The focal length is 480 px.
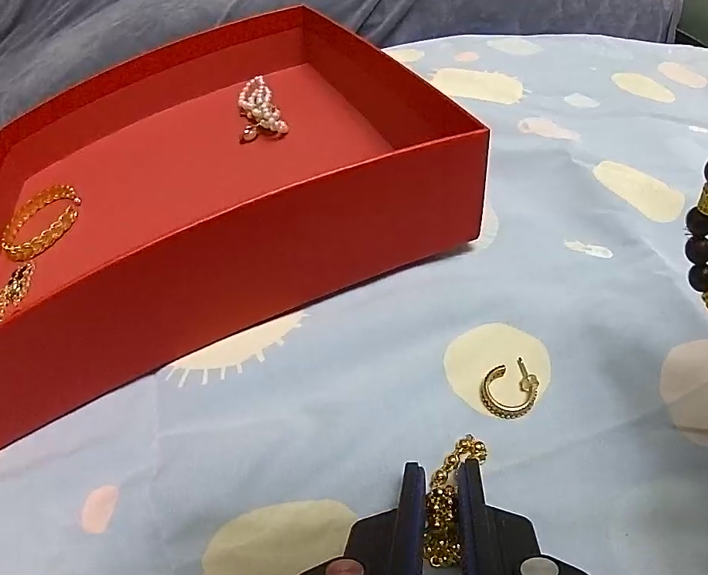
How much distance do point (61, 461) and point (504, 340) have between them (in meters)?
0.163

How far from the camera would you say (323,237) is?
15.3 cm

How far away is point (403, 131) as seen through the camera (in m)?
0.214

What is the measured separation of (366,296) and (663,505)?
0.399ft

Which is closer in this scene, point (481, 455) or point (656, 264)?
point (481, 455)

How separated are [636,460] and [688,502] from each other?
0.022 meters

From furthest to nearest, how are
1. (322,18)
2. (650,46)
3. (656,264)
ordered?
(650,46) > (322,18) > (656,264)

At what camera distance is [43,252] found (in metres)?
0.228

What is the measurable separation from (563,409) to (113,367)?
151 mm

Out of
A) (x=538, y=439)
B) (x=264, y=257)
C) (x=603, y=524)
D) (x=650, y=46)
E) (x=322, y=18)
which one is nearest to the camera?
(x=603, y=524)

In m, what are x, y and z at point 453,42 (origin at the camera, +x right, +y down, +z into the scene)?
(0.075, -0.214, 0.370)

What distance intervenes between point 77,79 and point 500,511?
0.829 m

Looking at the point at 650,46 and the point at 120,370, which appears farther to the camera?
the point at 650,46

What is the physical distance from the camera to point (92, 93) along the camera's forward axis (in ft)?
0.942

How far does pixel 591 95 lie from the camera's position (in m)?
0.288

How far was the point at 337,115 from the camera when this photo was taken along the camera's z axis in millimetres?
269

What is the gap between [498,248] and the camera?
0.610ft

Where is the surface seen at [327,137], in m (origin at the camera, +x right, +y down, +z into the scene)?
(-0.016, -0.081, 0.252)

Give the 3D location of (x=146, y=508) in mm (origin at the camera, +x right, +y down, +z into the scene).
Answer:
(-67, 63, 126)

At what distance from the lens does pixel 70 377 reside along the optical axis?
14.5 cm

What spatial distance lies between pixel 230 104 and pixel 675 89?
0.339 meters

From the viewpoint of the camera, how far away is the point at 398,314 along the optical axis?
0.545 ft
